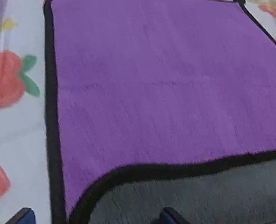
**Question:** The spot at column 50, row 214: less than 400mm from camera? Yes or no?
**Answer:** yes

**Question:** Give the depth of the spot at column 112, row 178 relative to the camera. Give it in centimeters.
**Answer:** It's 15.5cm away.

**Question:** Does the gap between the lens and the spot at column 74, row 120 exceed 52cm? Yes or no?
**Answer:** no

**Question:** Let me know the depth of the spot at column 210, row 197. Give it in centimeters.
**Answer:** That's 18.4cm.

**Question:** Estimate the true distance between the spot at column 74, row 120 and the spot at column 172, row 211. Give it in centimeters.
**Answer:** Straight line: 11.3cm.

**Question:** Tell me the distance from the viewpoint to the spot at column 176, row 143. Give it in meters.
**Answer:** Approximately 0.229m.

